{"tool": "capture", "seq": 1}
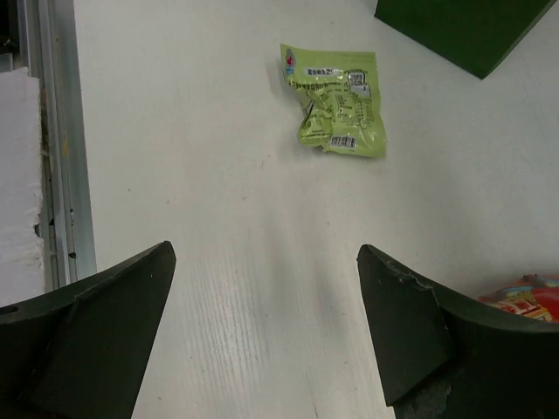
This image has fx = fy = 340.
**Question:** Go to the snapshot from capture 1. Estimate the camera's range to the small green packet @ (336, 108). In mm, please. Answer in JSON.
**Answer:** {"estimate_mm": 273}

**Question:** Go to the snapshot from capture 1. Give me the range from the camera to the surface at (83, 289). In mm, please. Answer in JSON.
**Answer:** {"estimate_mm": 93}

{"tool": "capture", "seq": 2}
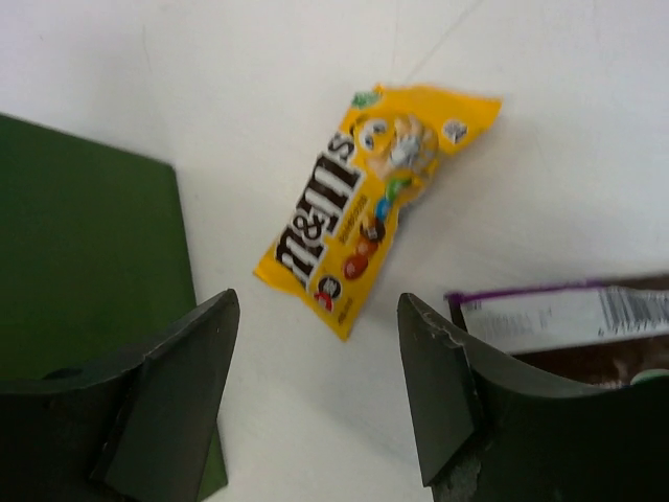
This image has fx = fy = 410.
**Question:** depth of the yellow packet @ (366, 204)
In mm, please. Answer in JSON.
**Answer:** {"estimate_mm": 177}

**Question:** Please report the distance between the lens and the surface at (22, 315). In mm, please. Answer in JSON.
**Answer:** {"estimate_mm": 171}

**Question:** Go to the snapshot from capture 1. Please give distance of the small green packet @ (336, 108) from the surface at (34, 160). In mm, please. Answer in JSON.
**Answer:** {"estimate_mm": 277}

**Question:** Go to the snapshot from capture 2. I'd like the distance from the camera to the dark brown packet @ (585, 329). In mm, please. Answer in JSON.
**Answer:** {"estimate_mm": 141}

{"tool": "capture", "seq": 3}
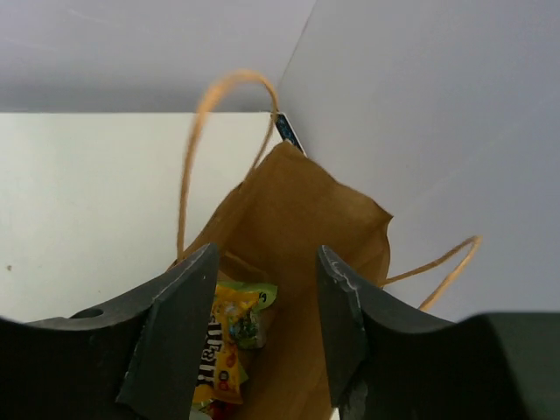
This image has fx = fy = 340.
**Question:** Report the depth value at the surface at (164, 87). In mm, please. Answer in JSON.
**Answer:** {"estimate_mm": 625}

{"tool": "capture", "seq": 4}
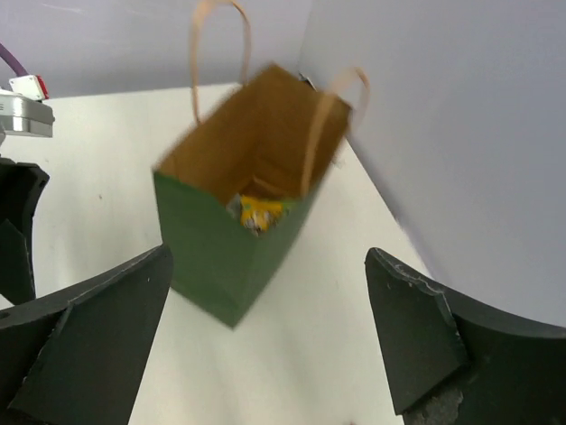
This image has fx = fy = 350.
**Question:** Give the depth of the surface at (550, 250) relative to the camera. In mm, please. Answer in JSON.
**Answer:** {"estimate_mm": 427}

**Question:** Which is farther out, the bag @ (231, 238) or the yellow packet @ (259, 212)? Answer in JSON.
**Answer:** {"estimate": "yellow packet"}

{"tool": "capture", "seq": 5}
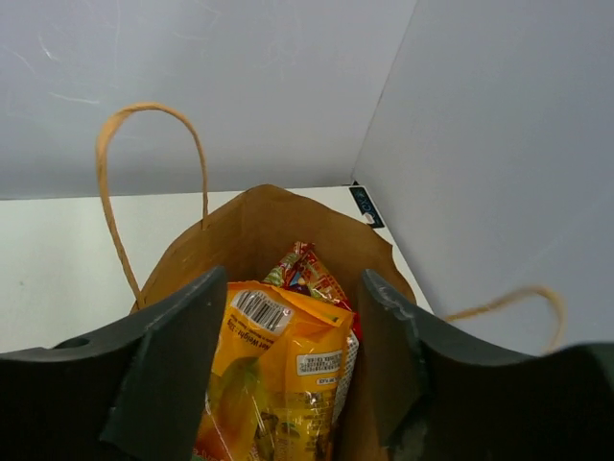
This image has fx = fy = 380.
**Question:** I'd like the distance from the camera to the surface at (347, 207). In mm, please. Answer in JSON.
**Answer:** {"estimate_mm": 708}

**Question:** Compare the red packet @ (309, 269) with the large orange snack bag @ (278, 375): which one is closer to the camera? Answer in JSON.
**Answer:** {"estimate": "large orange snack bag"}

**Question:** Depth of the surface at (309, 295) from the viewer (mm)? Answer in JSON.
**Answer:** {"estimate_mm": 308}

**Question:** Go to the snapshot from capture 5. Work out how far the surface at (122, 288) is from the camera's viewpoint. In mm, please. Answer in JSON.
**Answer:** {"estimate_mm": 506}

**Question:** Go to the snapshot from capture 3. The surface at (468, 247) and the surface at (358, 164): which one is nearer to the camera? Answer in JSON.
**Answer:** {"estimate": "surface at (468, 247)"}

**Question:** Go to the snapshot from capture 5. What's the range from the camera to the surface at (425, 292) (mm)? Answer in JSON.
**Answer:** {"estimate_mm": 625}

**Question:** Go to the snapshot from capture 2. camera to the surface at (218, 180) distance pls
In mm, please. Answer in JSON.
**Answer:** {"estimate_mm": 261}

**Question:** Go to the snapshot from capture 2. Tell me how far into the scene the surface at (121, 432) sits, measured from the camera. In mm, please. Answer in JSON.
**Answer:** {"estimate_mm": 70}

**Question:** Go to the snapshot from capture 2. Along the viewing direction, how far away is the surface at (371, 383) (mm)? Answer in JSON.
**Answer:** {"estimate_mm": 206}

